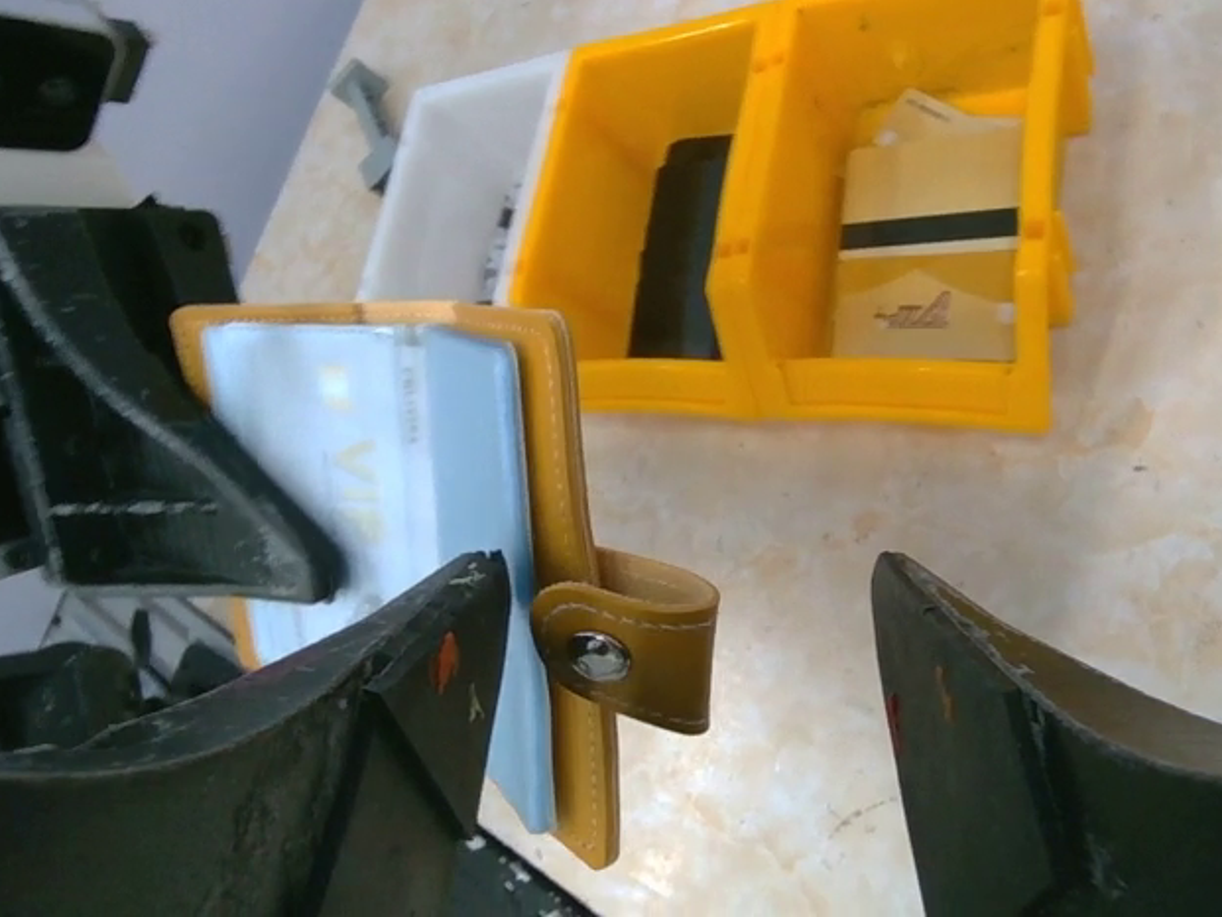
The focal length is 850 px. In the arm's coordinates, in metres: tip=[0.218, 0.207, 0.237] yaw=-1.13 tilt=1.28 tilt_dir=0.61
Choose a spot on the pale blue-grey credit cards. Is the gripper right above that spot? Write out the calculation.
Pale blue-grey credit cards: pixel (363, 463)
Where the gripper would land: (693, 571)
Offset right in the image ≈ -0.090 m
Offset up in the image ≈ 0.036 m
Image right, in the arm's axes = (cos(yaw), sin(yaw)) = (cos(-1.13), sin(-1.13)) = (0.427, -0.904)
Image up, in the arm's axes = (-sin(yaw), cos(yaw)) = (0.904, 0.427)
Move = offset right × image right + offset up × image up = -0.090 × (0.427, -0.904) + 0.036 × (0.904, 0.427) = (-0.006, 0.097) m
Goal = tip + move = (0.218, 0.207) + (-0.006, 0.097) = (0.212, 0.304) m
Distance to move = √((-0.006)² + 0.097²) = 0.097 m
Lined up (within 0.02 m)? 0.097 ≥ 0.02, so no
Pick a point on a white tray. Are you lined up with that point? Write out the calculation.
White tray: pixel (453, 187)
Where the gripper would land: (693, 571)
Offset right in the image ≈ -0.262 m
Offset up in the image ≈ 0.294 m
Image right, in the arm's axes = (cos(yaw), sin(yaw)) = (cos(-1.13), sin(-1.13)) = (0.427, -0.904)
Image up, in the arm's axes = (-sin(yaw), cos(yaw)) = (0.904, 0.427)
Move = offset right × image right + offset up × image up = -0.262 × (0.427, -0.904) + 0.294 × (0.904, 0.427) = (0.154, 0.362) m
Goal = tip + move = (0.218, 0.207) + (0.154, 0.362) = (0.372, 0.569) m
Distance to move = √(0.154² + 0.362²) = 0.393 m
Lined up (within 0.02 m)? 0.393 ≥ 0.02, so no
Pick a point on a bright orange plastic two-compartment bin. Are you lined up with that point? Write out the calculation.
Bright orange plastic two-compartment bin: pixel (758, 376)
Where the gripper would land: (693, 571)
Offset right in the image ≈ -0.067 m (measured parallel to the ground, though from here the point appears right of the landing spot)
Offset up in the image ≈ 0.125 m
Image right, in the arm's axes = (cos(yaw), sin(yaw)) = (cos(-1.13), sin(-1.13)) = (0.427, -0.904)
Image up, in the arm's axes = (-sin(yaw), cos(yaw)) = (0.904, 0.427)
Move = offset right × image right + offset up × image up = -0.067 × (0.427, -0.904) + 0.125 × (0.904, 0.427) = (0.084, 0.114) m
Goal = tip + move = (0.218, 0.207) + (0.084, 0.114) = (0.302, 0.321) m
Distance to move = √(0.084² + 0.114²) = 0.142 m
Lined up (within 0.02 m)? 0.142 ≥ 0.02, so no
